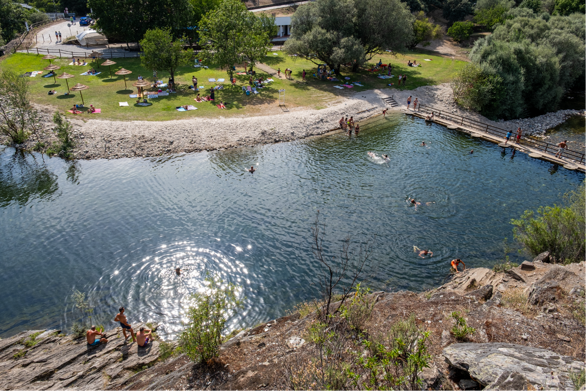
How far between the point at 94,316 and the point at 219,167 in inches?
714

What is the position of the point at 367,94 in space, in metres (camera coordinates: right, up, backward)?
(11.41, 15.39, -53.09)

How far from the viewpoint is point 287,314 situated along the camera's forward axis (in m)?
19.6

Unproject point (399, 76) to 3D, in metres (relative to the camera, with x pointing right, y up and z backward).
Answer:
(18.19, 20.23, -59.25)

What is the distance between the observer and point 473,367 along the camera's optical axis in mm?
10008

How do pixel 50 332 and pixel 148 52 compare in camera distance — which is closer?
pixel 50 332

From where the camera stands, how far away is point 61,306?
19.9 m

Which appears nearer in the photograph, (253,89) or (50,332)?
(50,332)

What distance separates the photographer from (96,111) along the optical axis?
42188mm

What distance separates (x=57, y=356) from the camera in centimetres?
1647

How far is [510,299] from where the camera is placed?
620 inches

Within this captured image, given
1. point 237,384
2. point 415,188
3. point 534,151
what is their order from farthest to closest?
point 534,151 → point 415,188 → point 237,384

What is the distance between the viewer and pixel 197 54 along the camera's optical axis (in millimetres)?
63312

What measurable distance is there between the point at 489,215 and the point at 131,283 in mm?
26686

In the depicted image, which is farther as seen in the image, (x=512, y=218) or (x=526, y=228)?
(x=512, y=218)

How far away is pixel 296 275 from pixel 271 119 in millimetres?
25868

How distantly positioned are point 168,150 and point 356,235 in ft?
73.1

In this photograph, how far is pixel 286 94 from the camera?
50844mm

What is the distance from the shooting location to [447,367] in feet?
36.6

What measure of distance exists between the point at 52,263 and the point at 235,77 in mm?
40855

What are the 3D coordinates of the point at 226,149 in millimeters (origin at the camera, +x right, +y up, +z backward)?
(-7267, 5072, -37969)

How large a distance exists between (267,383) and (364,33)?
5520cm

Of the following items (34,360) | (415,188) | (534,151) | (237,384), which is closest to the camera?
(237,384)
